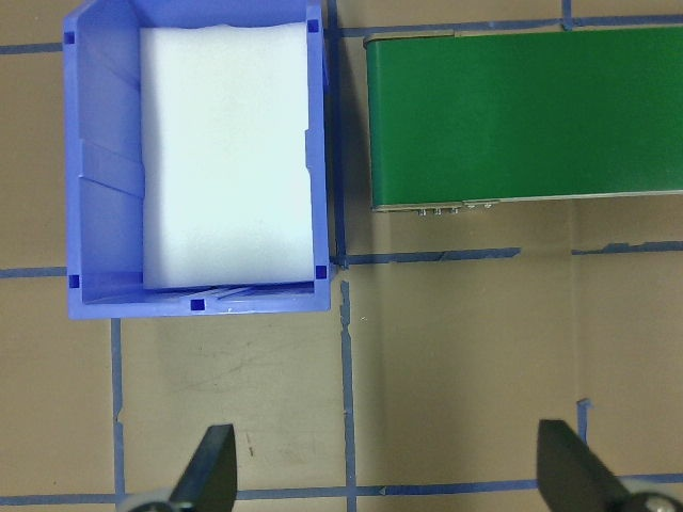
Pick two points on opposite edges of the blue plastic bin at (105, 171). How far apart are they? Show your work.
Physical span: about 21.2 cm
Edges: (66, 160), (324, 153)
Span in pixels = sqrt((324 - 66)^2 + (160 - 153)^2) = 258 px
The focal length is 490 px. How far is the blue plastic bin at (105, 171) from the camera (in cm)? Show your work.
Distance from the camera = focal length * physical span / span in pixels = 490 * 21.2 / 258 = 40.3 cm
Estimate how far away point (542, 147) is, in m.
0.445
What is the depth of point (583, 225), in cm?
51.0
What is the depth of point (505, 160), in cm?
44.6
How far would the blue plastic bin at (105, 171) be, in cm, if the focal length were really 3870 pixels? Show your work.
Distance from the camera = focal length * physical span / span in pixels = 3870 * 21.2 / 258 = 318.0 cm
